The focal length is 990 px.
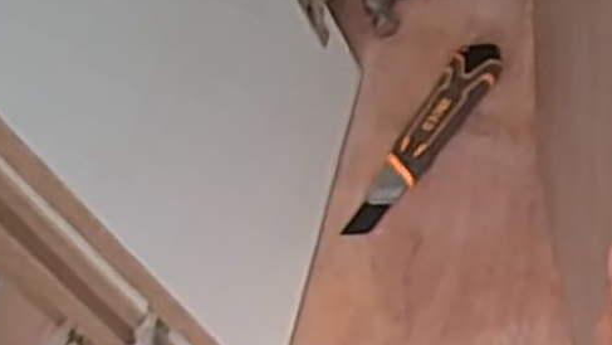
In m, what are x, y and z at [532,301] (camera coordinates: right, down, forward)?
(0.174, 0.100, 0.747)

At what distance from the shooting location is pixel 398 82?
93.2cm

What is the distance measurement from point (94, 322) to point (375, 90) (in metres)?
0.36

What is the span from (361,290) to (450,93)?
20.3 centimetres

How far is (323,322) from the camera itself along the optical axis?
78.1cm

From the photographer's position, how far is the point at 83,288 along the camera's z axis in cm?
66.0

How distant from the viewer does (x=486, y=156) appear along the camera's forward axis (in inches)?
33.69

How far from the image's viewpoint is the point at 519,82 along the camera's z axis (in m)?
0.90

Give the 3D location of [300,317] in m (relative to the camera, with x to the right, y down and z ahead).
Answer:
(-0.003, 0.114, 0.786)

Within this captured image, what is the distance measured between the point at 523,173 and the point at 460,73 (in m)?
0.11

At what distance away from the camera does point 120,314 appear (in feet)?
2.22

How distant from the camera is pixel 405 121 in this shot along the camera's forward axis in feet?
2.90

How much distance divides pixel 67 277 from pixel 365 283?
0.802ft

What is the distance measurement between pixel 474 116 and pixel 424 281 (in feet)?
0.57

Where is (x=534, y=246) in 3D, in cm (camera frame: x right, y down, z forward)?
(18.9, 6.1, 80.4)

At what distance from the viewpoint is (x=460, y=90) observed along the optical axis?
0.88 m

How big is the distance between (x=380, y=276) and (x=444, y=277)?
5.2cm

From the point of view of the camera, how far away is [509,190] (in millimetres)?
835

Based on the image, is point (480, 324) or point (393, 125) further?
point (393, 125)
